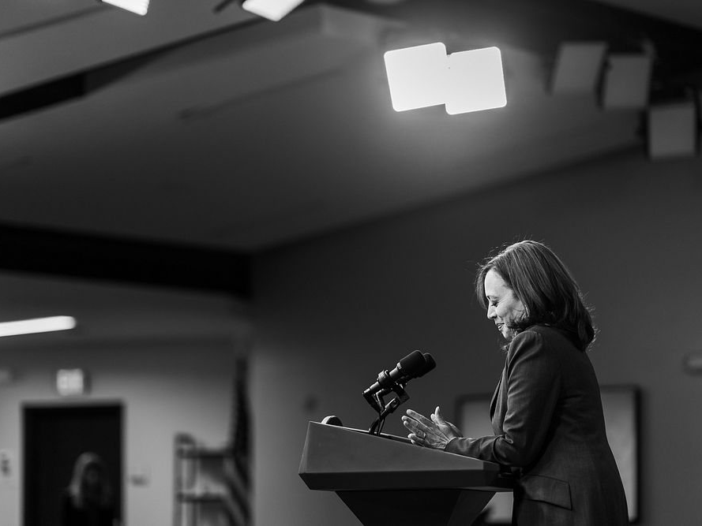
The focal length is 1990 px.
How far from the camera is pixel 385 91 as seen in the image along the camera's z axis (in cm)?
920

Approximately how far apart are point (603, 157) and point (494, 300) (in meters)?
7.45

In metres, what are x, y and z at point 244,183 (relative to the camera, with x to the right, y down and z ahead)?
(-0.64, -0.48, 11.93)

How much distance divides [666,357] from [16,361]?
34.5 feet

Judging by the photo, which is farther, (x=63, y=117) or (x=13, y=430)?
(x=13, y=430)

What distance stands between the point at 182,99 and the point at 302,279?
610cm

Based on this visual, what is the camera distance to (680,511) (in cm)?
1001

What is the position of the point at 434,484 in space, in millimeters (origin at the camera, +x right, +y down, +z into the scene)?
(147, 390, 3490)

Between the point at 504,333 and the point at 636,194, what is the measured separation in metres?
7.06

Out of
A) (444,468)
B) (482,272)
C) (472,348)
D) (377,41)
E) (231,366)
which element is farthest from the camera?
(231,366)

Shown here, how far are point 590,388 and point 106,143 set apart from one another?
21.4 feet

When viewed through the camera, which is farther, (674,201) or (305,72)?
(674,201)

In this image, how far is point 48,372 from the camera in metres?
19.6

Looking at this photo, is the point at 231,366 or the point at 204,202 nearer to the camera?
the point at 204,202

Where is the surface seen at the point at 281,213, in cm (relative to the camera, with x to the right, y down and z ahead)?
(-47, -34, 1344)

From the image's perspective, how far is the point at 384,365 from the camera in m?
13.5

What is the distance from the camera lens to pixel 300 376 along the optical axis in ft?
48.9

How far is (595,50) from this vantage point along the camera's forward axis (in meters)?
8.56

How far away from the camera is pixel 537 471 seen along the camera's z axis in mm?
3665

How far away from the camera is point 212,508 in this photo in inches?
710

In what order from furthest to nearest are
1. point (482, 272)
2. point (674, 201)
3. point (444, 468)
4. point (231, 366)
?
1. point (231, 366)
2. point (674, 201)
3. point (482, 272)
4. point (444, 468)

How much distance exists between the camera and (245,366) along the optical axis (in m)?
17.8

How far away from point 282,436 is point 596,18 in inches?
283
